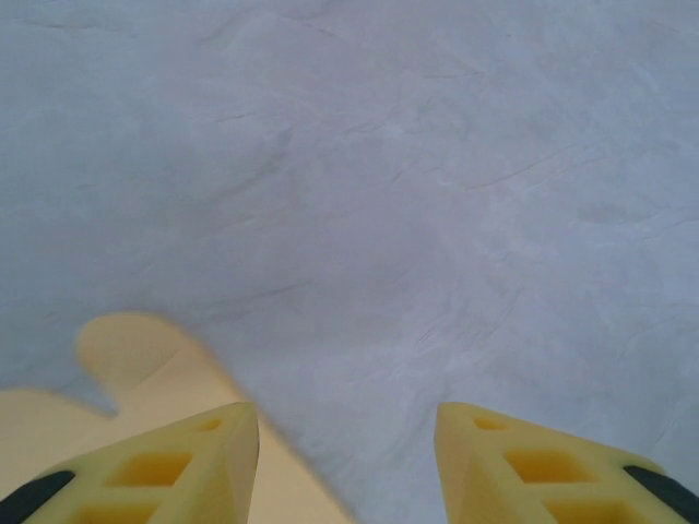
is the spot at pixel (x=529, y=428) closer than 10 centimetres to the camera
Yes

Camera-wise, the spot at pixel (x=589, y=191) or the spot at pixel (x=106, y=182), which is closer? Tell me briefly.
The spot at pixel (x=106, y=182), I think.

Compute the depth of the spot at pixel (x=172, y=91) in camera coordinates. Answer in a sentence.
I'd estimate 20.8 centimetres.

what depth is the spot at pixel (x=274, y=358) at
Answer in a sentence.
It's roughly 17.7 centimetres from the lens.

How far do you reckon the spot at pixel (x=92, y=103) is from the spot at pixel (x=274, y=358)? Tell me briefly.
Looks like 14.8 centimetres.

